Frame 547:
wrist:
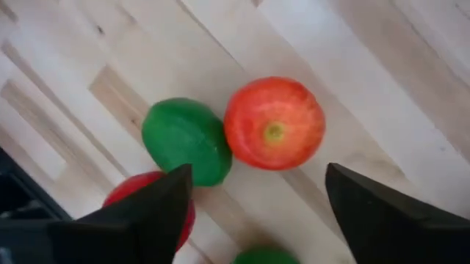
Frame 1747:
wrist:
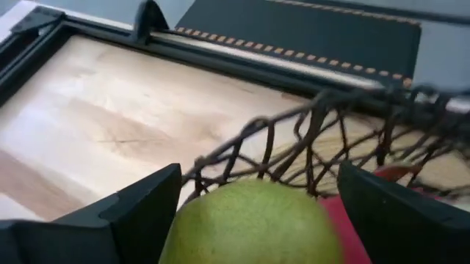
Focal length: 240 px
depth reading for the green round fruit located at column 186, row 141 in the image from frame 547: 18 centimetres
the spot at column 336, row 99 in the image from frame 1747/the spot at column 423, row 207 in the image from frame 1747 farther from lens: The spot at column 336, row 99 in the image from frame 1747
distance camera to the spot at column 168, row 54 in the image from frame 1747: 33 centimetres
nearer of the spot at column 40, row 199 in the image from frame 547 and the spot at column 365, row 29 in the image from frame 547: The spot at column 365, row 29 in the image from frame 547
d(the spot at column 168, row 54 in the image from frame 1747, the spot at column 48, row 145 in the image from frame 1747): 19 centimetres
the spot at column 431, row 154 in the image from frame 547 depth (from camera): 21 centimetres
